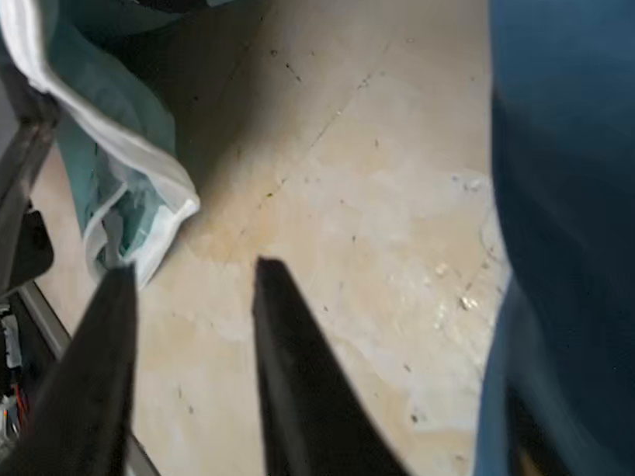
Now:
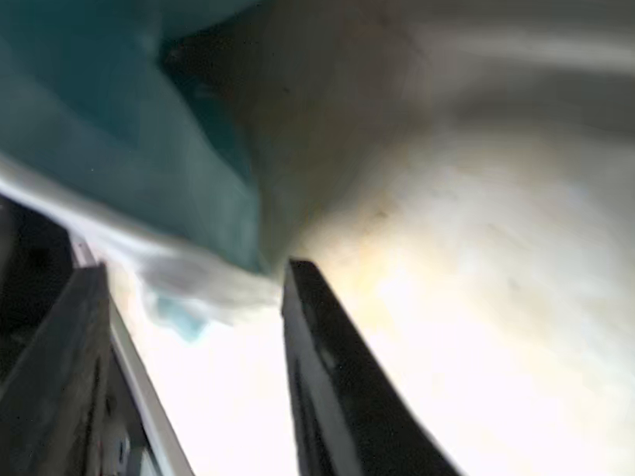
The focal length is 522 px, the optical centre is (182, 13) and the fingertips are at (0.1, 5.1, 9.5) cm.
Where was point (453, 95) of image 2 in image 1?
[318, 109]
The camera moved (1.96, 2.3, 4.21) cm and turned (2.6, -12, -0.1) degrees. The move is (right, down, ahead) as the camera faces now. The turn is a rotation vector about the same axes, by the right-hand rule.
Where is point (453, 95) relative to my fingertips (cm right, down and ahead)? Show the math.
Match in image 1: (318, 109)
Lens distortion: small
With the camera's turn undone = (318, 109) rotated by (-2.6, 12, 0.1) degrees = (445, 143)
Parallax in y = 143 - 95 = 48 px
Pixels from centre = 143 - 13 = 130 px
Depth = (focal length * move down - pixels from centre * move ahead) / parallax = (522 * 2.3 - 130 * 4.21) / 48 = (1200.6 - 547.3) / 48 = 653.3 / 48 = 13.6 cm
Right of the camera = (x - centre x) * depth / focal length = (453 - 182) * 13.6 / 522 = 7.1 cm
Down from the camera = (y - centre y) * depth / focal length = (95 - 13) * 13.6 / 522 = 2.1 cm
Offset = (right, down, depth) - fingertips = (7.1, 2.1, 13.6) - (0.1, 5.1, 9.5) = (7.0, -3.0, 4.1) cm
Between the fingers? no
